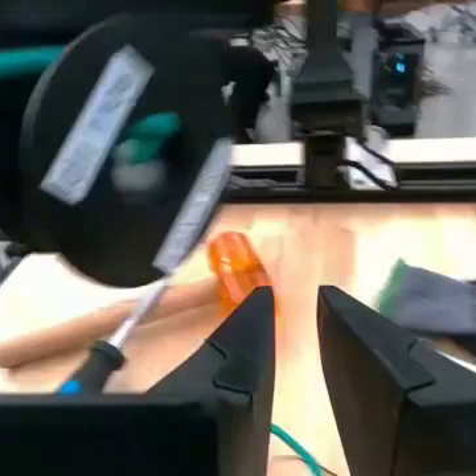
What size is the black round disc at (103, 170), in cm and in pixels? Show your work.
Actual size ≈ 6.0 cm
Endpoints: (63, 254), (174, 26)
Size in the image = √((174 − 63)² + (254 − 26)²) = 254 px
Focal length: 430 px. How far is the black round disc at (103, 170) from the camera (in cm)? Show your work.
Depth = focal length × actual size ÷ size in the image = 430 × 6.0 ÷ 254 = 10.2 cm
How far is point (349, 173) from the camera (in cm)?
55.7
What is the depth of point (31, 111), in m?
0.083
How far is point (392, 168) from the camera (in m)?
0.559
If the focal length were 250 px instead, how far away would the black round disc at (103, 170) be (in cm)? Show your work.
Depth = focal length × actual size ÷ size in the image = 250 × 6.0 ÷ 254 = 5.9 cm
